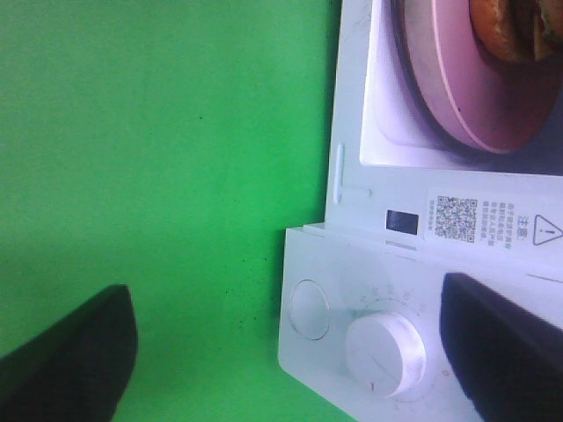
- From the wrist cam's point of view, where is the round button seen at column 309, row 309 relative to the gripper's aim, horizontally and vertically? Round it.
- That's 2 cm to the right and 9 cm down.
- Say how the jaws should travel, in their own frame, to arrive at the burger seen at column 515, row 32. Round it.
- Approximately 17 cm to the right, 7 cm up and 23 cm forward.
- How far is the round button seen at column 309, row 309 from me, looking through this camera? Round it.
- Close to 27 cm.
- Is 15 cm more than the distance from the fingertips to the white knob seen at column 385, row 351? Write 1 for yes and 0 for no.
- 1
